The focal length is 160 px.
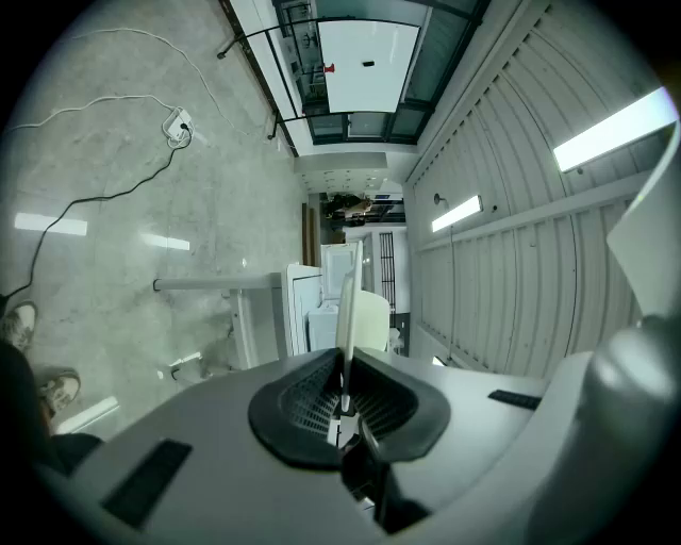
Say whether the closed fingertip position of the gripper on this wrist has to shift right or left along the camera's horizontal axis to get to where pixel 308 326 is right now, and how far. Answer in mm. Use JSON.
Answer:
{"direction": "left", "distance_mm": 139}

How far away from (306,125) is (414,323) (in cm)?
491.2

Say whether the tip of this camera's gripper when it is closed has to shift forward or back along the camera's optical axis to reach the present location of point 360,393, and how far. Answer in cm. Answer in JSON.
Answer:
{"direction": "back", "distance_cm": 2.2}

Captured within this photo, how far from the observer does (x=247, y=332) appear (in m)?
0.521

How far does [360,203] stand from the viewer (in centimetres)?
408.0

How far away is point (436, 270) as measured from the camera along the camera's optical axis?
3116 millimetres

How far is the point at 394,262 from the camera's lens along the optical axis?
3.991 meters

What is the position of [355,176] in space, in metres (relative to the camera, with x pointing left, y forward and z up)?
(-0.288, 3.010, 1.944)

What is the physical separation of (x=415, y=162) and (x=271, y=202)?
3191mm

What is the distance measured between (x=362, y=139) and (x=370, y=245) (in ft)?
8.122

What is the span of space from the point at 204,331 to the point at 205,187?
994mm

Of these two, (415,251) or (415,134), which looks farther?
(415,251)

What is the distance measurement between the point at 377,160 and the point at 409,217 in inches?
66.71

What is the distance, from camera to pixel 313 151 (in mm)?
2807

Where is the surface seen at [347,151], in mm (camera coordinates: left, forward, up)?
(-112, 2793, 2393)

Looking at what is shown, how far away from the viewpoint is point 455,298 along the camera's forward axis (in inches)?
98.98

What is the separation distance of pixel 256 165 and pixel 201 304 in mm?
1564

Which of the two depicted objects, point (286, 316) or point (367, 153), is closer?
point (286, 316)

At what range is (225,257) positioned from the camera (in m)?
1.120

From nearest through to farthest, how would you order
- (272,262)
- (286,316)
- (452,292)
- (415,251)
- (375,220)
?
(286,316) < (272,262) < (452,292) < (415,251) < (375,220)

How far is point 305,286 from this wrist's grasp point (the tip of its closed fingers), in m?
0.562

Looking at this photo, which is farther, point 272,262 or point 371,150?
point 371,150

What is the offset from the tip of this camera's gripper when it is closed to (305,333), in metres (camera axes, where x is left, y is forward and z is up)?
(0.142, 0.462, -0.181)

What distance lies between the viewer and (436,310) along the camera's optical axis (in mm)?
3117

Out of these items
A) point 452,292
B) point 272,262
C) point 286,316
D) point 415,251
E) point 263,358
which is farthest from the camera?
point 415,251

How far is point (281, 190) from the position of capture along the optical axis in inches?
88.00

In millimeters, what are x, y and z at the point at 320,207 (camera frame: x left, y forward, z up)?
(532, 3908, 1629)
